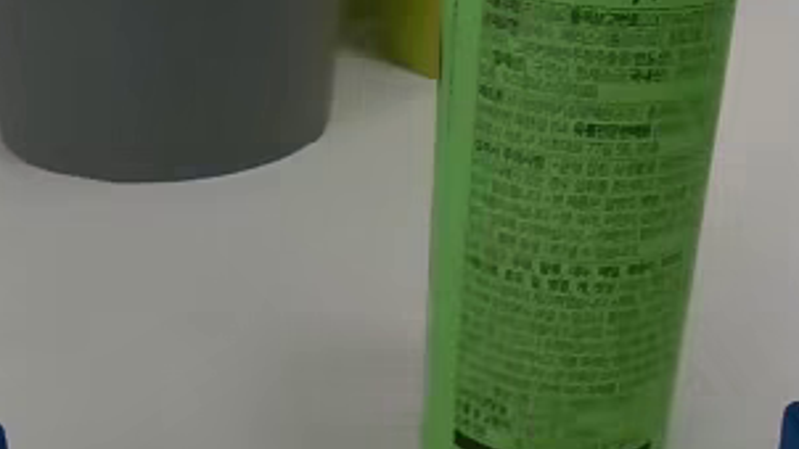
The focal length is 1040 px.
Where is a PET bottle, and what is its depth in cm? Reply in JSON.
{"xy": [583, 91], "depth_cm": 20.2}
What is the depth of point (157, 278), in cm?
36.1
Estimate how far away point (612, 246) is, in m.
0.216
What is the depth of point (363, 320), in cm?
33.7
